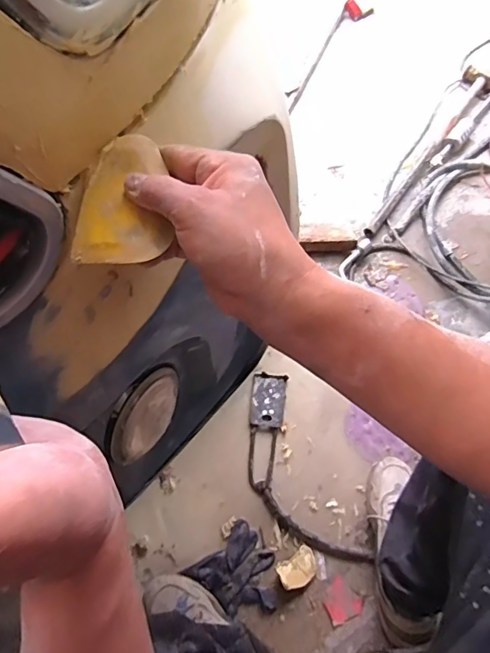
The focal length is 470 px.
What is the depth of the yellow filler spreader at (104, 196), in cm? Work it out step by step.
Opposite edges: (124, 135), (124, 265)
Actual size ≈ 9.0 cm
Apparent size = 265 - 135 = 130 px
Distance from the camera = focal length · actual size / apparent size = 470 · 9.0 / 130 = 32.5 cm
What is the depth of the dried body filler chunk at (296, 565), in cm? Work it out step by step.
Opposite edges: (280, 583), (315, 557)
Actual size ≈ 7.2 cm
Apparent size = √((315 - 280)² + (583 - 557)²) = 44 px
Distance from the camera = focal length · actual size / apparent size = 470 · 7.2 / 44 = 76.9 cm
